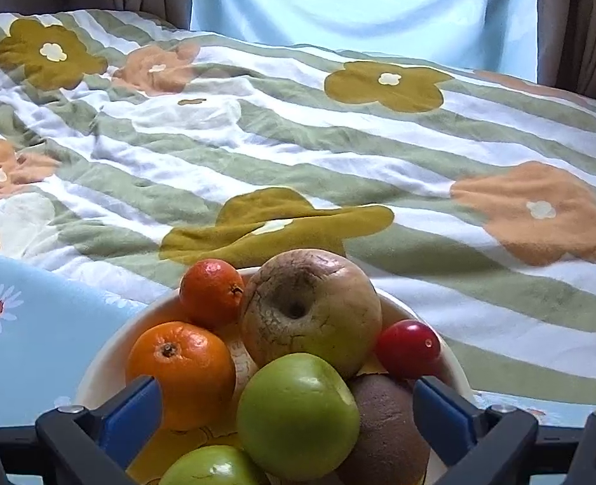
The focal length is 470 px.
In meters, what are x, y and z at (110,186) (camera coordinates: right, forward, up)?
(-0.318, 0.759, 0.098)

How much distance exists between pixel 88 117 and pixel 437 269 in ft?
2.626

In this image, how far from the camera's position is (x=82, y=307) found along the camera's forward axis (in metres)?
0.307

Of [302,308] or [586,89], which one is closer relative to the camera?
[302,308]

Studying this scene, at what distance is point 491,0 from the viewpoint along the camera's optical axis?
118.3 cm

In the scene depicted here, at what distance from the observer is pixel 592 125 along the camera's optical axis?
0.864m

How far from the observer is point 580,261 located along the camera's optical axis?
1.874ft

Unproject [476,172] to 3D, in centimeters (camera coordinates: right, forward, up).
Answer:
(29.4, 74.1, 11.8)

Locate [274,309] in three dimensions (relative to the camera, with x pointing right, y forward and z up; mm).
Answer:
(-11, 225, -32)

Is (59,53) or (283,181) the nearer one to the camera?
(283,181)

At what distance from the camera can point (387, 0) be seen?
1.277 m

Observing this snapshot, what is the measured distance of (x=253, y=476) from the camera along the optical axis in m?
0.158

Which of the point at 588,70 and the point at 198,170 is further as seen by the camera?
the point at 588,70

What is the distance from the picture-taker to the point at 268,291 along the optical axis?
0.750 ft

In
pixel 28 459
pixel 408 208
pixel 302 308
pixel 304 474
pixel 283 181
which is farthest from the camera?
pixel 283 181

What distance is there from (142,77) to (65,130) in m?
0.263

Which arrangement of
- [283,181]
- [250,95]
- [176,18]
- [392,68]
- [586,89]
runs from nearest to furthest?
[283,181] → [250,95] → [392,68] → [586,89] → [176,18]

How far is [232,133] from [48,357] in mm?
646

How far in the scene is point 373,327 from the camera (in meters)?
0.221

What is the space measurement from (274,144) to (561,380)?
0.600 metres

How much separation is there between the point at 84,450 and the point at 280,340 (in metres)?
0.147

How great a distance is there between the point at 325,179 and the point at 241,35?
989mm

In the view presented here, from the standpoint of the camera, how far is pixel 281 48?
1.125 meters
